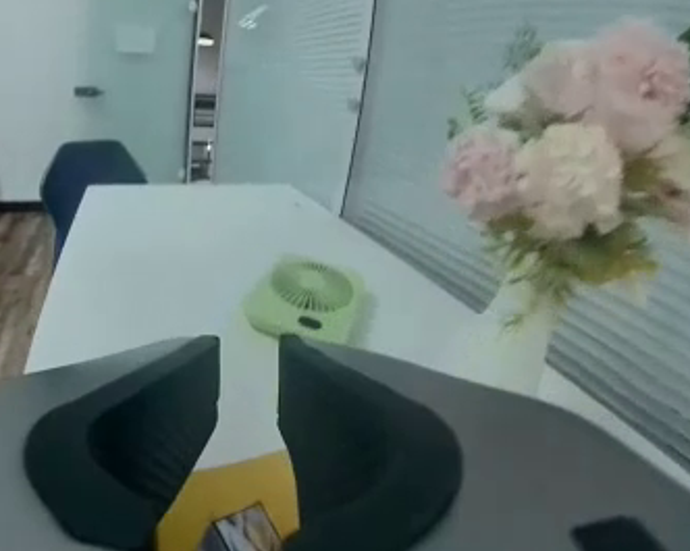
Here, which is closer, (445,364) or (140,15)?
(445,364)

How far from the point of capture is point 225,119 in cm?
131.6

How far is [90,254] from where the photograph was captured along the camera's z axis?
392 mm

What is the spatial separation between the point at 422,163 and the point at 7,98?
256.2cm

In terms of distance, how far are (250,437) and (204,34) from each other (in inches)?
98.87

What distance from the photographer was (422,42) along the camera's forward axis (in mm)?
505

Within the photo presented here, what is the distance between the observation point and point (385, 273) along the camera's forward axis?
577mm

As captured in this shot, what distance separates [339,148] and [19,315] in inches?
63.43

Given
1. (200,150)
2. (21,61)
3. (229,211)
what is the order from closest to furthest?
(229,211) < (21,61) < (200,150)

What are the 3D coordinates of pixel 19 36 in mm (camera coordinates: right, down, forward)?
(-2043, -1433, 897)

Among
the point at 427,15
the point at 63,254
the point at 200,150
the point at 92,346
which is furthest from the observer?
the point at 200,150

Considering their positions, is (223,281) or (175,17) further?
(175,17)

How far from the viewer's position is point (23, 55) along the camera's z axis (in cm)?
98.6

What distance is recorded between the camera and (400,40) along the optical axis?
0.536 m

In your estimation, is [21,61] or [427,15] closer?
[427,15]

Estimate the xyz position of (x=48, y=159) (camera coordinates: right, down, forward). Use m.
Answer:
(-2.096, -0.718, 1.488)

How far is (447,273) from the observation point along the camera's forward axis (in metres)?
0.599

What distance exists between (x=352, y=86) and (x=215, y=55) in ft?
6.229

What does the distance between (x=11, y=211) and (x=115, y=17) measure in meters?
1.728

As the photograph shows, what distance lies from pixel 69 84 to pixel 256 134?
166.5 centimetres

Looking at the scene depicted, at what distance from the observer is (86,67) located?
1.310 meters

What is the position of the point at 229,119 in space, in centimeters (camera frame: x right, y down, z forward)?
(-52.3, -72.4, 127.8)

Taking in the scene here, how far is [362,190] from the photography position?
0.719 m
